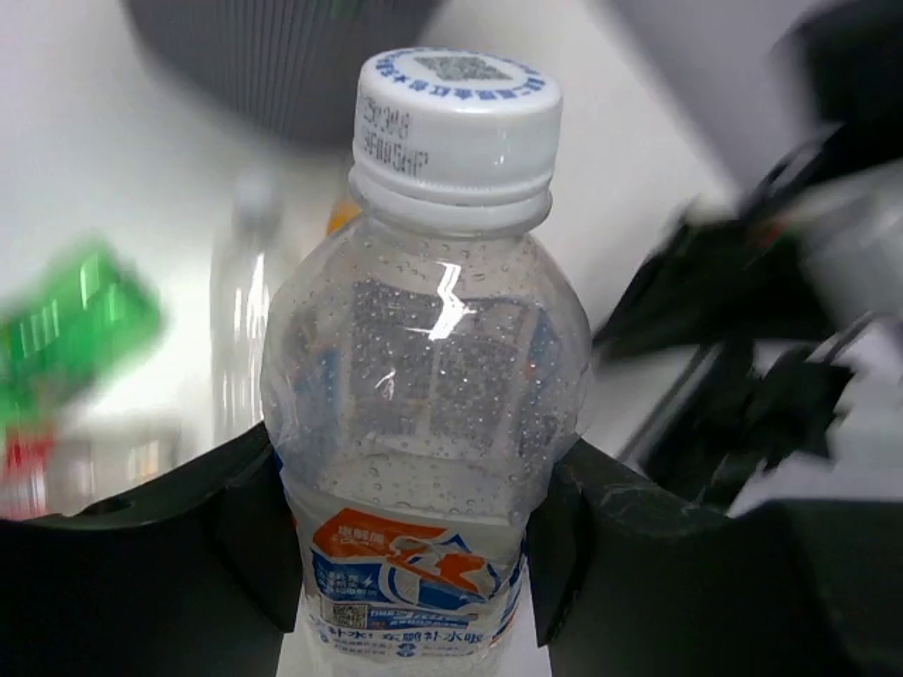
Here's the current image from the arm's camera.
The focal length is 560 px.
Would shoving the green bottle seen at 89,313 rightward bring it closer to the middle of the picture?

Yes.

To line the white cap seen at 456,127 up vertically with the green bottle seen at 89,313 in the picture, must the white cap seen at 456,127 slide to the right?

No.

